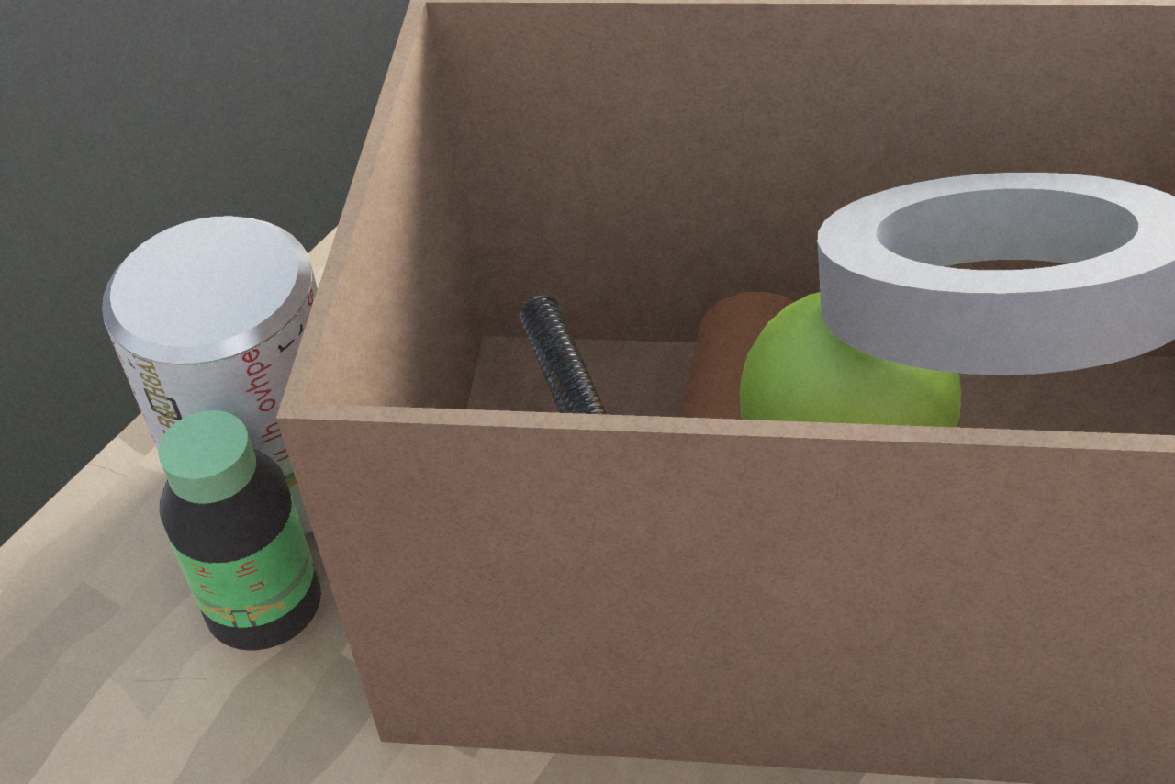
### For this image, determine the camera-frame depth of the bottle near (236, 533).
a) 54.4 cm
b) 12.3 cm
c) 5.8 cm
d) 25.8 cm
a

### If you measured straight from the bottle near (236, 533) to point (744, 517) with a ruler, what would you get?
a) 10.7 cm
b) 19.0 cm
b

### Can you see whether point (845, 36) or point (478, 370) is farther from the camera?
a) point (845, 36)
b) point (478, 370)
b

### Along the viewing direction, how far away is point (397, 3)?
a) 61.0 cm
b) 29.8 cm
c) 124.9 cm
c

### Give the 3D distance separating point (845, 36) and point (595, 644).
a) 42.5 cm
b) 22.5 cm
b

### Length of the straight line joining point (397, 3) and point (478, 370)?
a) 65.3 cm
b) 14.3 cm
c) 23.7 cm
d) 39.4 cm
a

